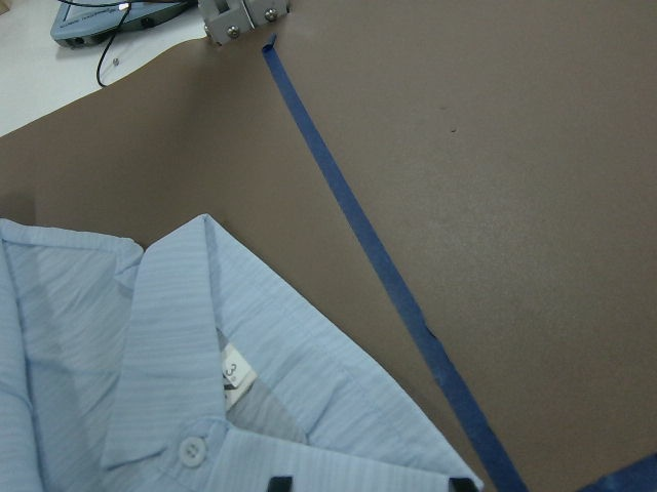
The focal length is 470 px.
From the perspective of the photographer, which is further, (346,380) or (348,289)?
(348,289)

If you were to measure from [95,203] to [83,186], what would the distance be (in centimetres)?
2.5

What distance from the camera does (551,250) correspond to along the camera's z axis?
220mm

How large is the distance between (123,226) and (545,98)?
26.8 centimetres

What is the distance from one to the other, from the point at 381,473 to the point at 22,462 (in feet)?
0.56

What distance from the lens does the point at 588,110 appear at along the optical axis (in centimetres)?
26.0

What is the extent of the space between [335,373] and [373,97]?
0.604ft

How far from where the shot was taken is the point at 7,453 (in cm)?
22.8

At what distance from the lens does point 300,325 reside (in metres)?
0.23

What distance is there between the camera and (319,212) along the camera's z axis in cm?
26.8

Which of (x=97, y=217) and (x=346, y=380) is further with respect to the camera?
(x=97, y=217)

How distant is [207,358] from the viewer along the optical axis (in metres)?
0.23

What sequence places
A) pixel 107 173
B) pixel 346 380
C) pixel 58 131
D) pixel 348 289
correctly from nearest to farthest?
pixel 346 380 → pixel 348 289 → pixel 107 173 → pixel 58 131

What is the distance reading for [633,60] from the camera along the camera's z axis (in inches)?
10.68

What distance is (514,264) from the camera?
22.1 centimetres

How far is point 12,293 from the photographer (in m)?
0.29

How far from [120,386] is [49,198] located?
0.571 feet

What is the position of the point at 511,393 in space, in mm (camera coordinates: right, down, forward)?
(73, 60, 190)

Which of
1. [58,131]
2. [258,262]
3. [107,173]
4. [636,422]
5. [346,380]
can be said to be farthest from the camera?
[58,131]

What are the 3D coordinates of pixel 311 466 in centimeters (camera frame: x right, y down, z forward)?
(-0.7, 9.0, 19.2)

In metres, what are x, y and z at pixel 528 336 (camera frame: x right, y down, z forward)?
(0.084, 0.039, 0.201)

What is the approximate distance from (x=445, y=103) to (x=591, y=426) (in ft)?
0.64
